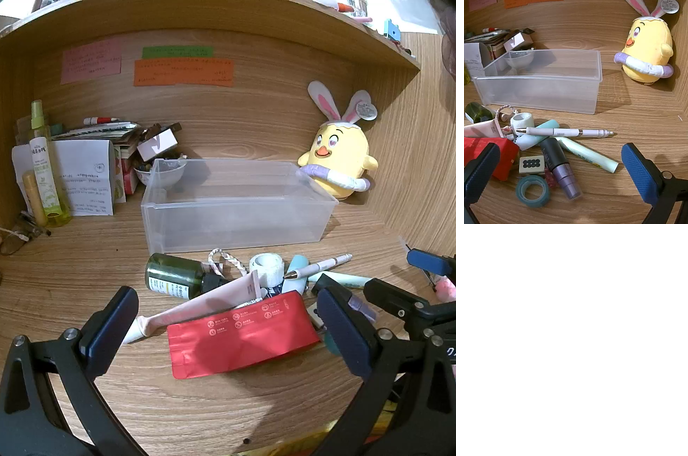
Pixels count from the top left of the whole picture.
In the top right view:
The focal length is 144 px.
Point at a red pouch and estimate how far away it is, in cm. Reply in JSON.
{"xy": [469, 149], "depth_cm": 19.2}
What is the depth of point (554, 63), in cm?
37.8
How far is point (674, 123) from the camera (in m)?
0.218
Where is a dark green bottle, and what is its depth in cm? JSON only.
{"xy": [478, 111], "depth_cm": 23.2}
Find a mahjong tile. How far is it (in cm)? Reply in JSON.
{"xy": [531, 164], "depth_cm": 17.1}
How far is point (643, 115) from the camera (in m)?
0.247
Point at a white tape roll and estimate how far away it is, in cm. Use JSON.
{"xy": [521, 120], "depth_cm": 21.7}
